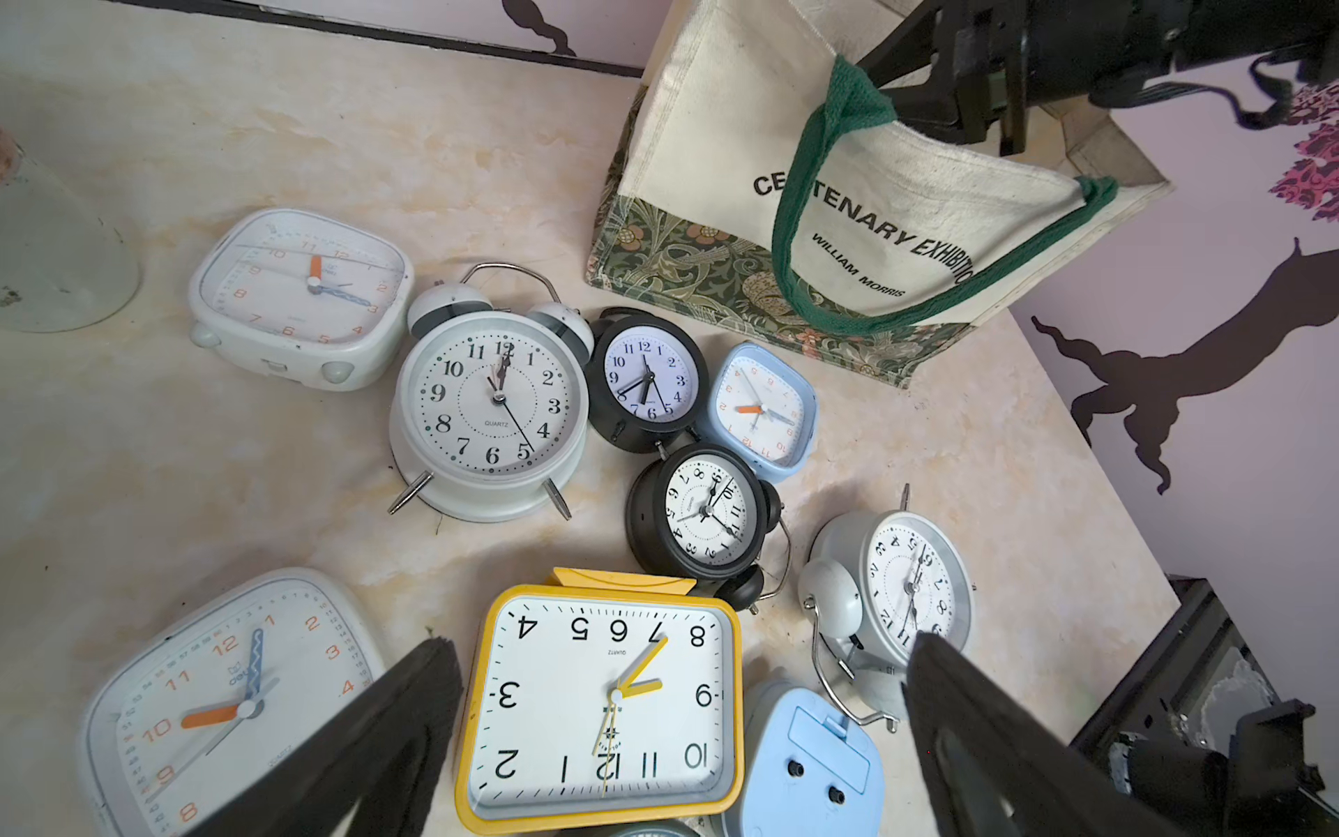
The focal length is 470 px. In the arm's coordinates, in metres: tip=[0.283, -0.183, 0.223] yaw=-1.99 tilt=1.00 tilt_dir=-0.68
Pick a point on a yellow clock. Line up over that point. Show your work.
Yellow clock: at (602, 703)
Spot straight below the gripper: (545, 664)
Gap right in the image: about 0.032 m
Gap up in the image: about -0.018 m
Image right, in the arm's axes = (cos(yaw), sin(yaw)) = (cos(-1.99), sin(-1.99)) = (-0.407, -0.913)
Image up, in the arm's axes = (-sin(yaw), cos(yaw)) = (0.913, -0.407)
Move = gap right * image right + gap up * image up = 0.032 * (-0.407, -0.913) + (-0.018) * (0.913, -0.407) = (-0.029, -0.022) m
Target = tip + move = (0.283, -0.183) + (-0.029, -0.022) = (0.254, -0.205) m
Length of the move = sqrt((-0.029)^2 + (-0.022)^2) = 0.036 m
Lined up before moving (within 0.02 m)? 0.036 >= 0.02, so no
